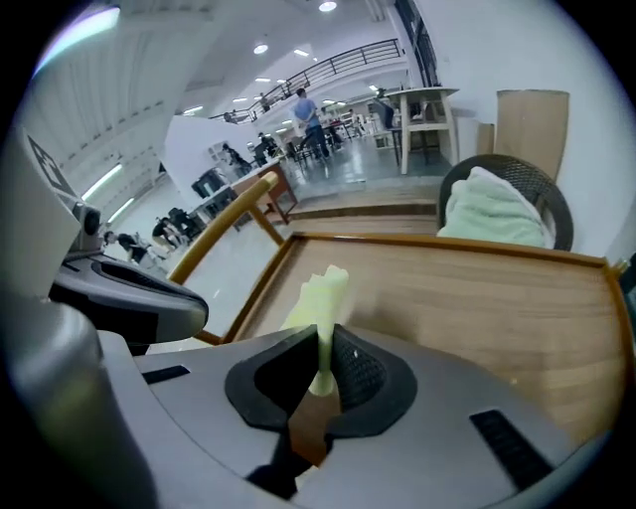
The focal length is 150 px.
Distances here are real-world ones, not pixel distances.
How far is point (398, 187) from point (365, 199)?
34.5cm

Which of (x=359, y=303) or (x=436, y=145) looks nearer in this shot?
(x=359, y=303)

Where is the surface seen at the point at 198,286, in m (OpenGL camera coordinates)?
(-1.815, -0.483, -1.762)

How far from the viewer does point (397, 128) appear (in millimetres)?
1229

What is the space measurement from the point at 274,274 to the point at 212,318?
1567mm

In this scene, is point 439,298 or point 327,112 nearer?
point 439,298

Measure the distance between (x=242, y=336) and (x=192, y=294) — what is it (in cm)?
16.7

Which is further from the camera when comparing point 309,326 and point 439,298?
point 439,298

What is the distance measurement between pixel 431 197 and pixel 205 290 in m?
2.667

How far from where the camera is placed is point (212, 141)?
10.539 feet

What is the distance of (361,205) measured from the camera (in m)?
1.273

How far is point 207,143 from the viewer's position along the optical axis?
311.4 centimetres

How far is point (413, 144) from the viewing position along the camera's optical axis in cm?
166.4

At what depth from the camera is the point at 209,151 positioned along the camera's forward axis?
3235 mm

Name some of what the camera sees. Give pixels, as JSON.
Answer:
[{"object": "yellow cloth", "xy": [321, 297]}, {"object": "basket", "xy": [504, 214]}]

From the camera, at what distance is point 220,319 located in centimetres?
120.5

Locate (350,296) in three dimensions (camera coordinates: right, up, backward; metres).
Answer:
(0.034, -0.058, -0.193)

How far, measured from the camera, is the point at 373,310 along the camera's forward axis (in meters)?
0.170
